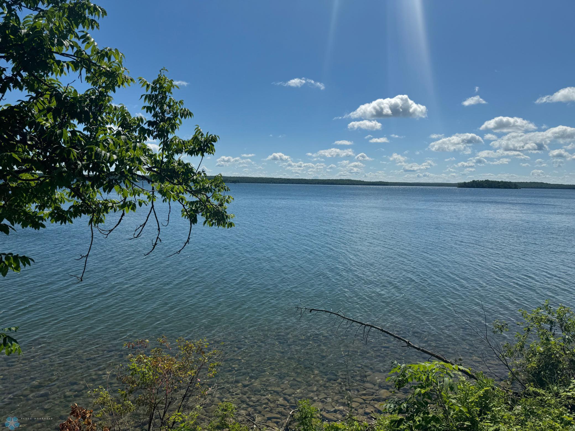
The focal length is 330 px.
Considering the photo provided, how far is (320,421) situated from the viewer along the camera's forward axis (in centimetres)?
1007

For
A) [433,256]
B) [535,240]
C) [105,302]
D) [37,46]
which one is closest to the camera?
[37,46]

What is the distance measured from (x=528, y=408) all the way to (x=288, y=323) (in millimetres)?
12251

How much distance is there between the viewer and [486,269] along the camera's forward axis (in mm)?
30766

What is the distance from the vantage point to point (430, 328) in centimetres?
1875

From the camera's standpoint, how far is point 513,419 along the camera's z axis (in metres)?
7.43

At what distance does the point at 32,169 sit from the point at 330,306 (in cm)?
1853

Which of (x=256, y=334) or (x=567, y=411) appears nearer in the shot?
(x=567, y=411)

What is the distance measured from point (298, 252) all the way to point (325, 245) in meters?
5.65

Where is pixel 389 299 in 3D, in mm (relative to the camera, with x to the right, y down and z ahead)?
(6990, 5792, 22953)

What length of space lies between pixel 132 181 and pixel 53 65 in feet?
11.5

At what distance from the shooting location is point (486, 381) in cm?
930

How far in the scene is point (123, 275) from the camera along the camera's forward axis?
85.5 ft

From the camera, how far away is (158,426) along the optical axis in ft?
34.7

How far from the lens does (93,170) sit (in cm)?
559

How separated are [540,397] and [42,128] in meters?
13.7

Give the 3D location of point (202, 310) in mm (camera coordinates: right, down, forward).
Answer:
(-5179, 5787, 20391)

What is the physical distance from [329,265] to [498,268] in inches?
621

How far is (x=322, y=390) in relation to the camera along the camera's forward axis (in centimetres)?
1324

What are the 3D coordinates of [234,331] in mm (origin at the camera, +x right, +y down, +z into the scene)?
(-2839, 6216, 17797)

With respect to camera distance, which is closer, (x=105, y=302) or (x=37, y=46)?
(x=37, y=46)

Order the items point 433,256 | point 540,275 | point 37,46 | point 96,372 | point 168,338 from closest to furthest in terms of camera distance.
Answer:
point 37,46, point 96,372, point 168,338, point 540,275, point 433,256

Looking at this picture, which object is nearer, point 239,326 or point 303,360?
point 303,360
